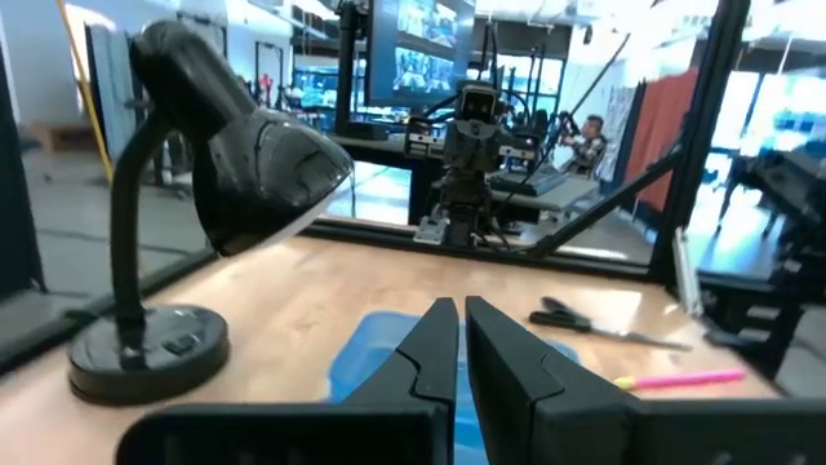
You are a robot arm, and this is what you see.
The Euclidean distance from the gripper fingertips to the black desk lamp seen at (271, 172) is 24.7 centimetres.
